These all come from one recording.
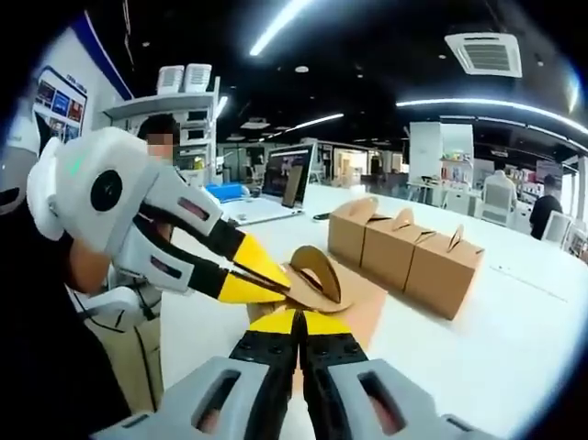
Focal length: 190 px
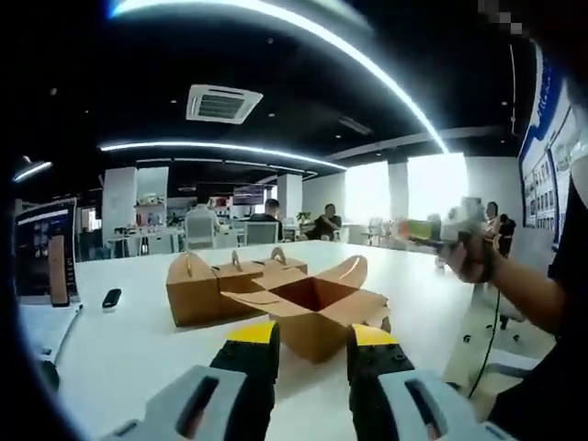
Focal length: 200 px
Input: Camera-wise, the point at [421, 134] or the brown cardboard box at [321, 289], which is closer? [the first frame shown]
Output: the brown cardboard box at [321, 289]
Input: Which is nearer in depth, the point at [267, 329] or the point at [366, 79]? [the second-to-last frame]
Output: the point at [267, 329]
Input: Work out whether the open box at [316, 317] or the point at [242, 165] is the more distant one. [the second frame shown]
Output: the point at [242, 165]
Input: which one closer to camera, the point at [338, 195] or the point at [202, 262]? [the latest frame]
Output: the point at [202, 262]
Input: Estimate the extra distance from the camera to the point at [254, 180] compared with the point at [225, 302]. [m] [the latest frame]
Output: about 5.46 m
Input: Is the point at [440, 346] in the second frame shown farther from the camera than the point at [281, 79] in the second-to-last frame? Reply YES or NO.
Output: NO
